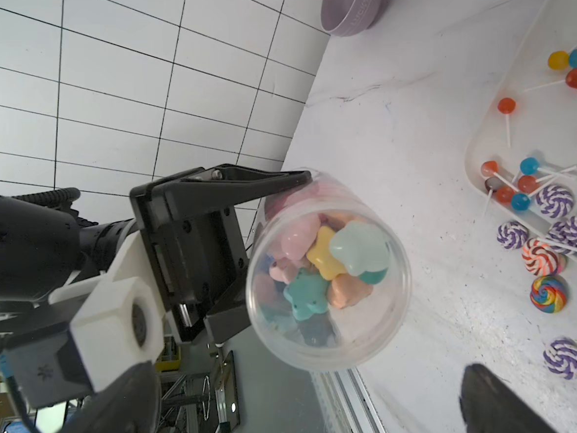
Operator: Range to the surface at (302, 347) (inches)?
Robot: About 5.3 inches from the camera.
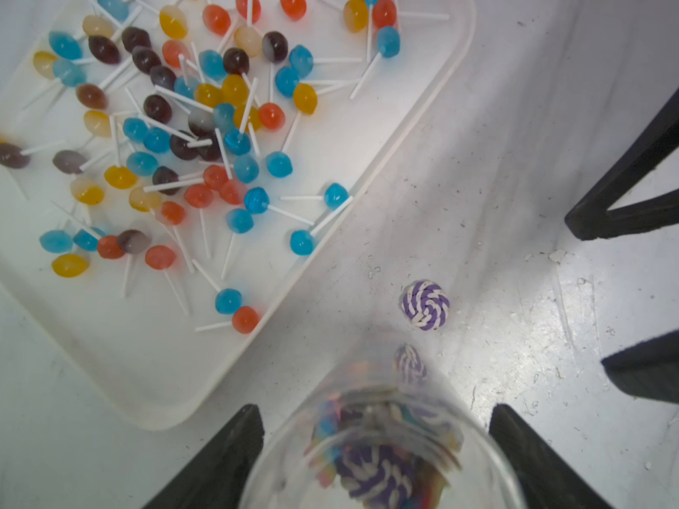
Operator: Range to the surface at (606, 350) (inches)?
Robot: About 5.5 inches from the camera.
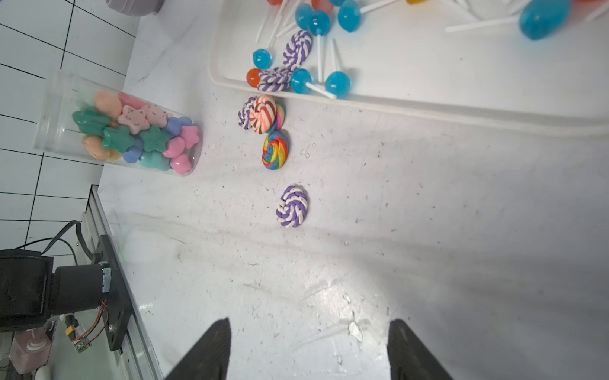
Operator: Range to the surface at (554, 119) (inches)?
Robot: About 3.6 inches from the camera.
